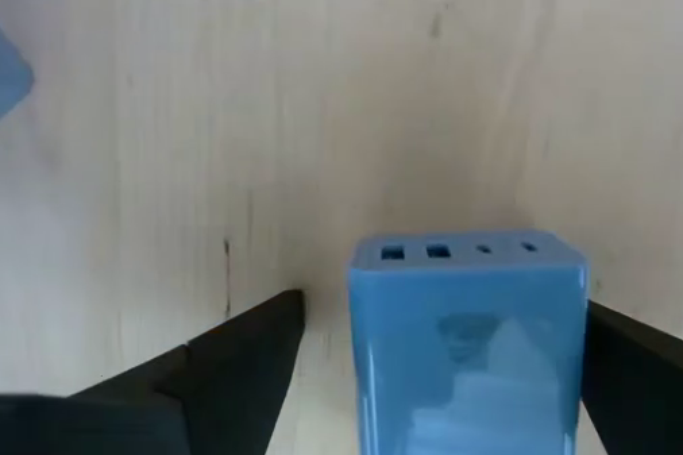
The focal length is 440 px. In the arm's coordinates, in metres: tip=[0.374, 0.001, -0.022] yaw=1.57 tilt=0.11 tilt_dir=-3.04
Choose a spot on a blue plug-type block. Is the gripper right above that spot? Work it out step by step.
Blue plug-type block: pixel (469, 300)
Going straight down, the gripper lands at: (427, 311)
Gap right in the picture: about 0.004 m
Gap up in the picture: about 0.016 m
Picture right, in the arm's axes = (cos(yaw), sin(yaw)) = (cos(1.57), sin(1.57)) = (0.001, 1.000)
Picture up, in the arm's axes = (-sin(yaw), cos(yaw)) = (-1.000, 0.001)
Move = gap right * picture right + gap up * picture up = 0.004 * (0.001, 1.000) + 0.016 * (-1.000, 0.001) = (-0.016, 0.004) m
New position = tip + move = (0.374, 0.001) + (-0.016, 0.004) = (0.358, 0.005) m
Length of the move = sqrt((-0.016)^2 + 0.004^2) = 0.016 m
Lined up (within 0.02 m)? 0.016 < 0.02, so yes
